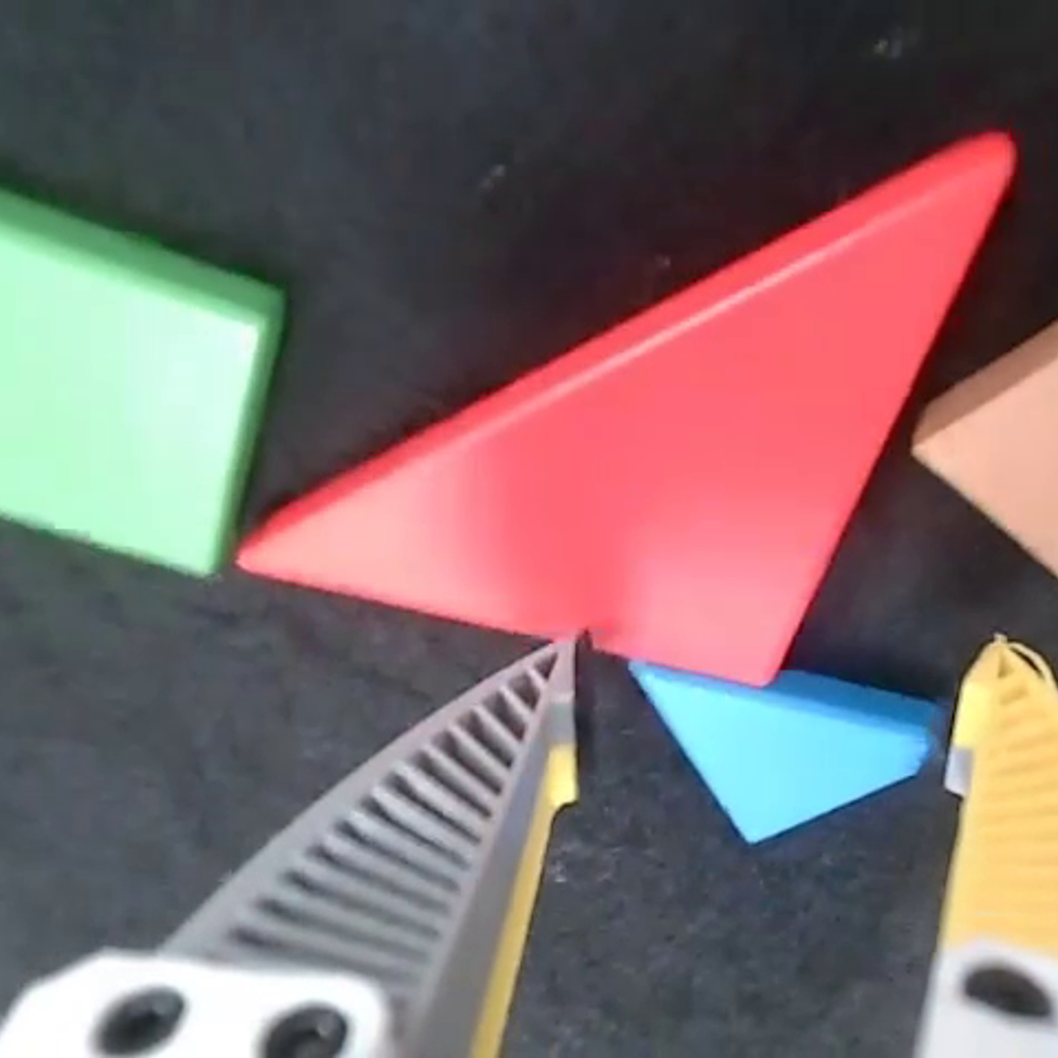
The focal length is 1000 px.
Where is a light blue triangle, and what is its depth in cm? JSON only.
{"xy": [785, 748], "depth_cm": 13.3}
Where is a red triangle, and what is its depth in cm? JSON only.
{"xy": [655, 452], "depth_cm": 11.4}
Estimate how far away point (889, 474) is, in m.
0.125
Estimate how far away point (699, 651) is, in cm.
12.6
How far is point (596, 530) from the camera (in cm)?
11.8
